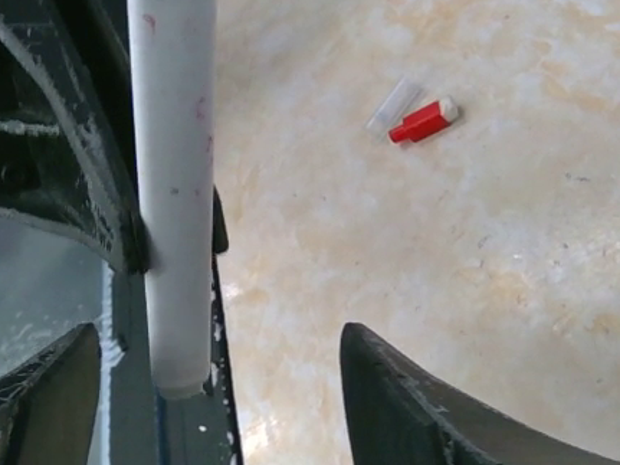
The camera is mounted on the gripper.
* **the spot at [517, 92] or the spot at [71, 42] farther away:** The spot at [517, 92]
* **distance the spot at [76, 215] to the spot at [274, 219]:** 30.3 centimetres
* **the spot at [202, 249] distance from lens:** 11.1 centimetres
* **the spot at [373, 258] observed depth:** 36.4 centimetres
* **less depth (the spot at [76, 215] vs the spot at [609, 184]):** The spot at [76, 215]
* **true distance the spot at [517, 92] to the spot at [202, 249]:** 28.1 centimetres
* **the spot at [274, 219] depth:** 43.4 centimetres
